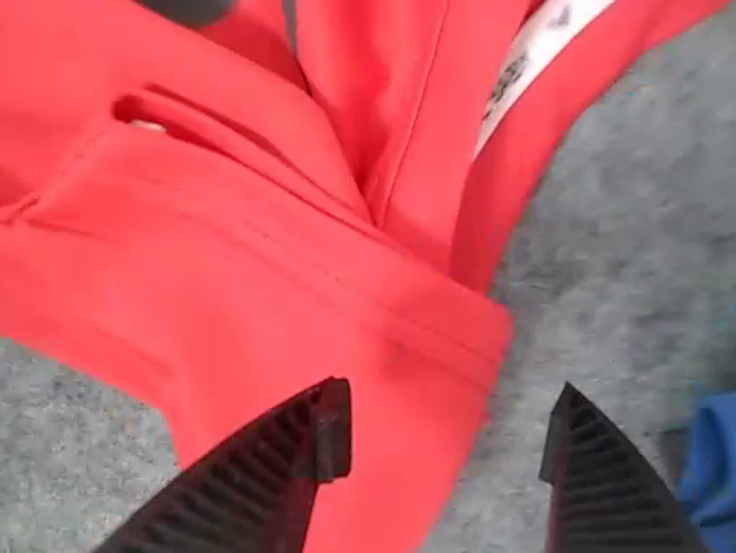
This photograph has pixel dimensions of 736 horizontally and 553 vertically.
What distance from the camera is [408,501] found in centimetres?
17.2

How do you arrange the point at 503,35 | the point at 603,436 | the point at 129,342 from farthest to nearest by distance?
the point at 129,342
the point at 503,35
the point at 603,436

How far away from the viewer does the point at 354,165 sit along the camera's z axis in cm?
15.6

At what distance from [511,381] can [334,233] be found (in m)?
0.065

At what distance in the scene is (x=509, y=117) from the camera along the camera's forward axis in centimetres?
14.9

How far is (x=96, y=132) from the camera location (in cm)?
15.1

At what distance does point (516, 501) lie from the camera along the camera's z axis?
187 mm

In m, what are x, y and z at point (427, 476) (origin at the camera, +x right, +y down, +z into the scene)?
(0.016, 0.053, 0.170)

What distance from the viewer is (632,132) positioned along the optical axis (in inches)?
5.87

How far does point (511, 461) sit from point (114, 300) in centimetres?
11.4

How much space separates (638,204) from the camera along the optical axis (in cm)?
15.5

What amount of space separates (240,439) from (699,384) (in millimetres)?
126

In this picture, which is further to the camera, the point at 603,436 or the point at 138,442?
the point at 138,442

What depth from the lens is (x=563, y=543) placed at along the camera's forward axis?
0.280 feet

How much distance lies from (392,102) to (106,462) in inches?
5.07

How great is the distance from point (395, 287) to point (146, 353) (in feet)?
0.225

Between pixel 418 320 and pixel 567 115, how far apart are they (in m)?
0.058

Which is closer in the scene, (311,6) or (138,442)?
(311,6)

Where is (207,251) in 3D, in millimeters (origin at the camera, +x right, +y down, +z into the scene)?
(-38, -6, 158)

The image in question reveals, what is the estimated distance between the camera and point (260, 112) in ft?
0.488

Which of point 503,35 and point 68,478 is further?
point 68,478

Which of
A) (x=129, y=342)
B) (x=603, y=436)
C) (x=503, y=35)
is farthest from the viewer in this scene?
(x=129, y=342)

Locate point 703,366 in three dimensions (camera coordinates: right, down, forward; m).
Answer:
(0.089, 0.024, 0.170)
